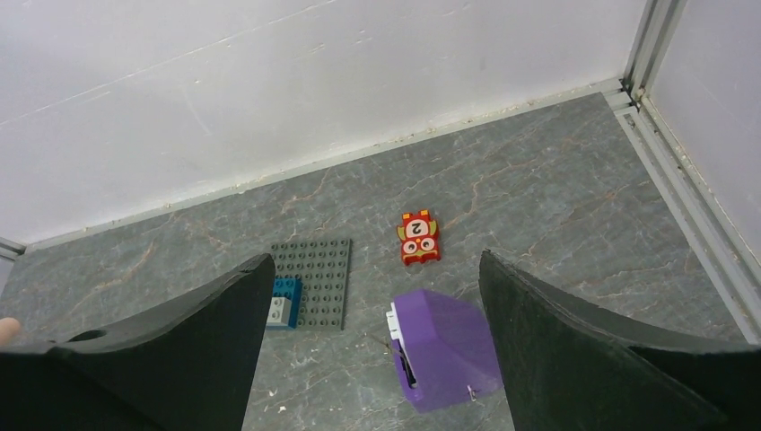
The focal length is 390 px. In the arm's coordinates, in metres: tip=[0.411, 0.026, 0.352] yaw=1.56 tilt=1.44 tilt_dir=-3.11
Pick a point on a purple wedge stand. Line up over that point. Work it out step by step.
Purple wedge stand: pixel (437, 325)
Spot straight below the gripper: (443, 351)
Offset right in the image ≈ 0.000 m
Offset up in the image ≈ 0.014 m
Image right, in the arm's axes = (cos(yaw), sin(yaw)) = (cos(1.56), sin(1.56)) = (0.011, 1.000)
Image up, in the arm's axes = (-sin(yaw), cos(yaw)) = (-1.000, 0.011)
Move = offset right × image right + offset up × image up = 0.000 × (0.011, 1.000) + 0.014 × (-1.000, 0.011) = (-0.014, 0.000) m
Goal = tip + move = (0.411, 0.026) + (-0.014, 0.000) = (0.397, 0.026) m
Length of the move = √((-0.014)² + 0.000²) = 0.014 m
Lined up to begin with (within 0.02 m)? 0.014 < 0.02, so yes
